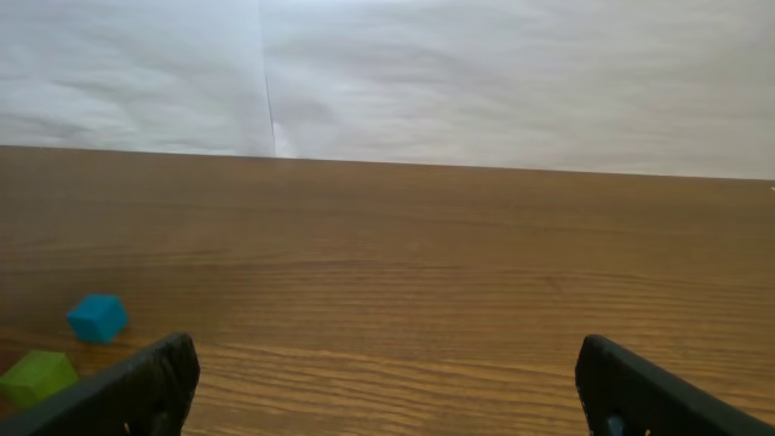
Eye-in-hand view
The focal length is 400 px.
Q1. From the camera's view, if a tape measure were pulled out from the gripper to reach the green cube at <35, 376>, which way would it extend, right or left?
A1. left

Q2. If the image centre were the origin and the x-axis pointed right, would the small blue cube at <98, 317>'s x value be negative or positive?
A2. negative

